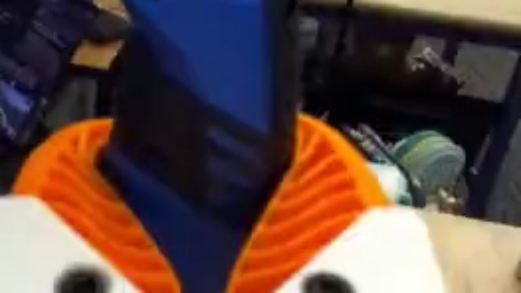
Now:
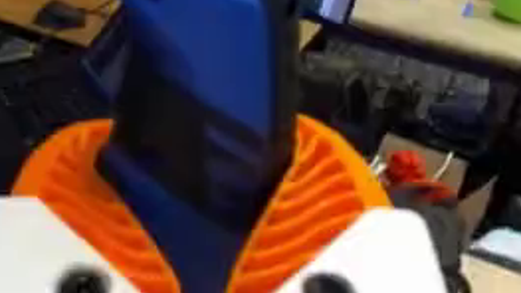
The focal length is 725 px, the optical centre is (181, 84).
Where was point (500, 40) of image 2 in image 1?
out of view
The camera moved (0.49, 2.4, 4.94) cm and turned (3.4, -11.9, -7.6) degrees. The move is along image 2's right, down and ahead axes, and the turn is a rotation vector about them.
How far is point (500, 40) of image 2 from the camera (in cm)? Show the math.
In image 1: out of view, so can't triangulate
Estimated depth ≈ 204.8 cm
